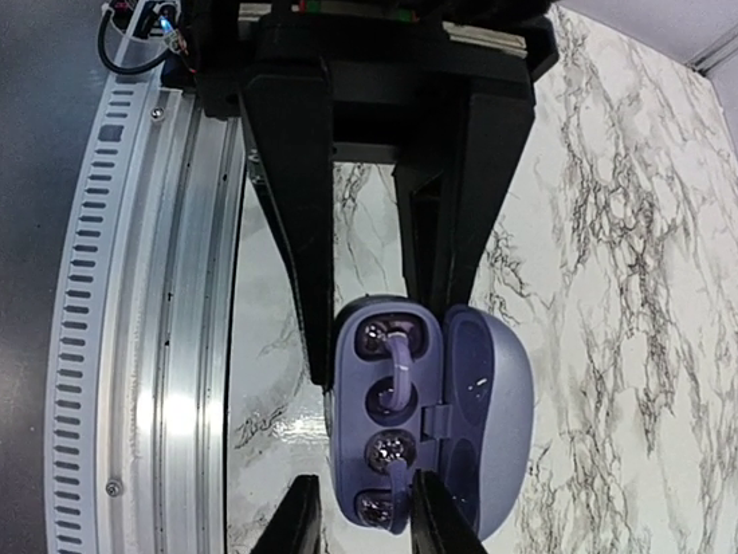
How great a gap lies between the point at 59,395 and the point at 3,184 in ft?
0.545

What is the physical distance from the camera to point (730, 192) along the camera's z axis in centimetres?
52.3

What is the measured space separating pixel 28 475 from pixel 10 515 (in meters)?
0.038

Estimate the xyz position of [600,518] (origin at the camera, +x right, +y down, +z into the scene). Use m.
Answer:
(0.209, 0.220, 0.344)

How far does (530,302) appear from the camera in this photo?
371 mm

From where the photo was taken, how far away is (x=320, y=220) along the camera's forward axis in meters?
0.104

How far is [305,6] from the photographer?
9.6cm

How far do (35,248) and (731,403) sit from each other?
28.30 inches

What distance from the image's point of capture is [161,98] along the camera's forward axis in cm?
32.3

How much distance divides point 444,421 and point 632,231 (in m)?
0.418

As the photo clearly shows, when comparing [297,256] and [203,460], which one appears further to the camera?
[203,460]

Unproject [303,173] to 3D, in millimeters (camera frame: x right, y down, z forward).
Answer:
(-14, -23, 100)

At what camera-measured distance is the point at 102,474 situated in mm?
252

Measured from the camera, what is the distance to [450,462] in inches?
4.28

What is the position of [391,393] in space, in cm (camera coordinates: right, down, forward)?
(0.5, 2.8, 11.1)

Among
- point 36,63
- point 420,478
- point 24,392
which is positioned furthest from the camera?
point 36,63

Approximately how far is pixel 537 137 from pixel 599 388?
244 mm

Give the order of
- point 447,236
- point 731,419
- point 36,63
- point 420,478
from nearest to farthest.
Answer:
1. point 420,478
2. point 447,236
3. point 36,63
4. point 731,419

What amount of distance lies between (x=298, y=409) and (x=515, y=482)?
222 mm

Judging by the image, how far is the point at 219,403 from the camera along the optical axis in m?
0.287

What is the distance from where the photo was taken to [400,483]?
0.349 feet

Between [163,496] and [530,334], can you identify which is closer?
[163,496]

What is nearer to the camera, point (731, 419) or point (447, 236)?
point (447, 236)
